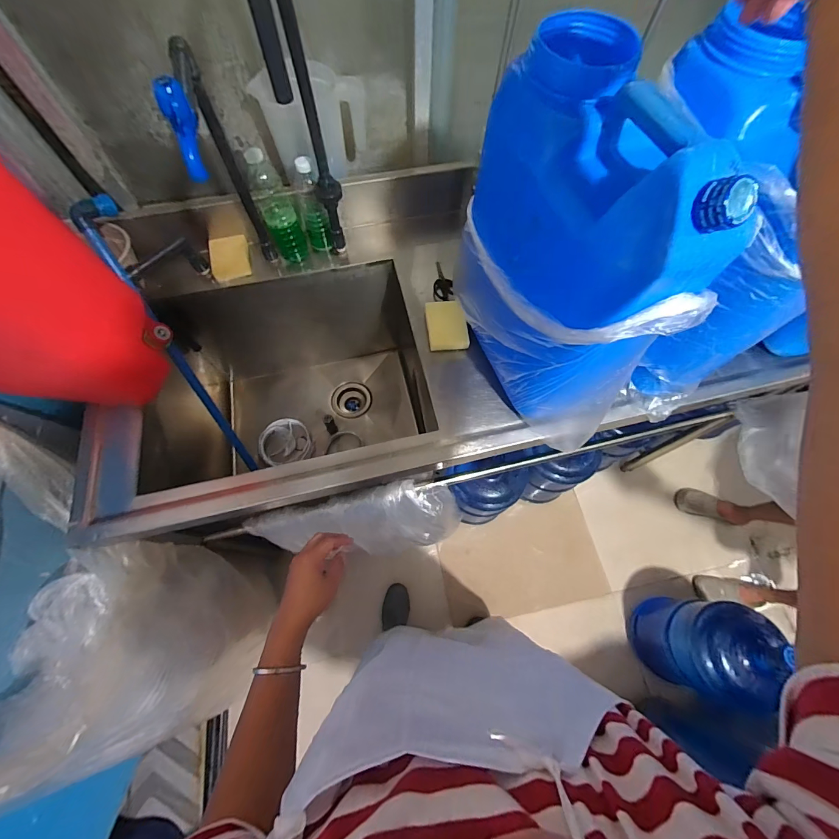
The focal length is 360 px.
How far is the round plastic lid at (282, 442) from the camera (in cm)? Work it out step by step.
Endpoints: (257, 444), (314, 444)
True size ≈ 15.9 cm
Apparent size = 314 - 257 = 57 px
Distance = focal length * true size / apparent size = 360 * 15.9 / 57 = 100.4 cm
